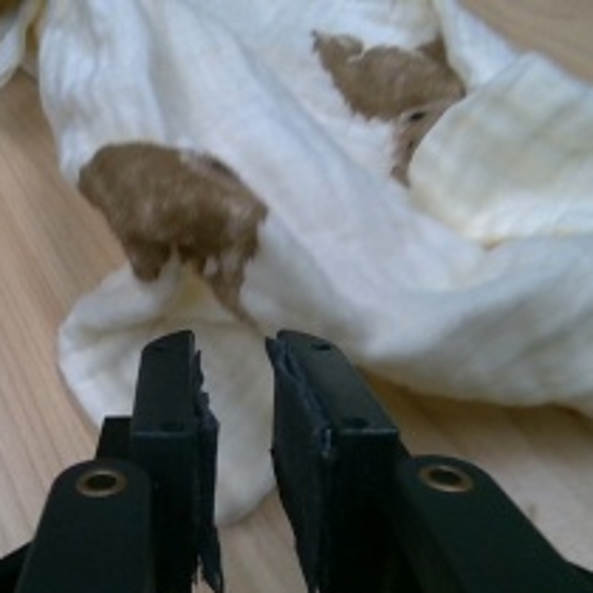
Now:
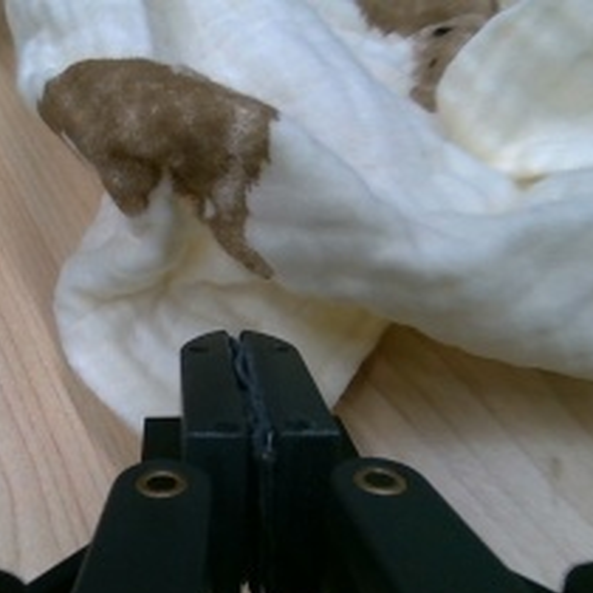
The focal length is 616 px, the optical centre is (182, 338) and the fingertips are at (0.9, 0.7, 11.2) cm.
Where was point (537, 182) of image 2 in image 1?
[495, 247]
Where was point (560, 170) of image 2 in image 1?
[521, 235]
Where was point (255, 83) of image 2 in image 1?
[247, 161]
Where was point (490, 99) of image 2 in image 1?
[455, 176]
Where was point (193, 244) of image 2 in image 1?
[191, 289]
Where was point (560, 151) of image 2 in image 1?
[522, 217]
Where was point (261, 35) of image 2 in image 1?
[252, 119]
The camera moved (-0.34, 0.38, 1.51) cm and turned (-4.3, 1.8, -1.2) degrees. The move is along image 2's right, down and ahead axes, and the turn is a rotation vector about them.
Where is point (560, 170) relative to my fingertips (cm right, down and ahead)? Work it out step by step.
In image 1: (521, 235)
Lens distortion: small
With the camera's turn undone = (521, 235) rotated by (4.3, -1.8, 1.2) degrees = (504, 196)
Parallax in x = 504 - 560 = -56 px
Pixels from centre = 504 - 182 = 322 px
Depth = (focal length * move right - pixels from centre * move ahead) / parallax = (616 * (-0.34) - 322 * 1.51) / (-56) = (-209.44 - 486.22) / (-56) = -695.66 / (-56) = 12.4 cm
Right of the camera = (x - centre x) * depth / focal length = (560 - 182) * 12.4 / 616 = 7.6 cm
Down from the camera = (y - centre y) * depth / focal length = (170 - 338) * 12.4 / 616 = -3.4 cm
From the fingertips = (right, down, depth) - fingertips = (7.6, -3.4, 12.4) - (0.9, 0.7, 11.2) = (6.7, -4.1, 1.2) cm
Between the fingers? no
